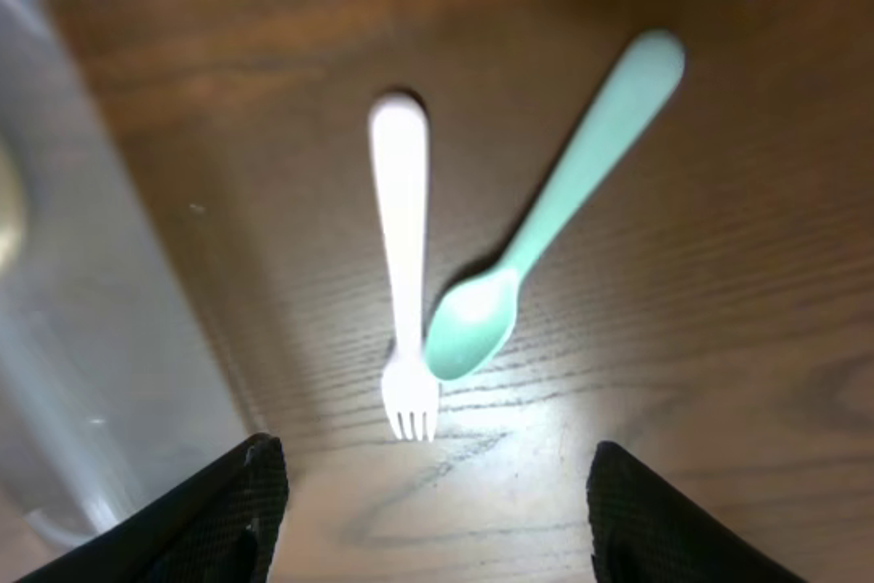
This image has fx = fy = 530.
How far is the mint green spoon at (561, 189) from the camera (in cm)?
21.0
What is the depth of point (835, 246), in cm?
21.1
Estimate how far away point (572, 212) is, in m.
0.213
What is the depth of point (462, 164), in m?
0.212
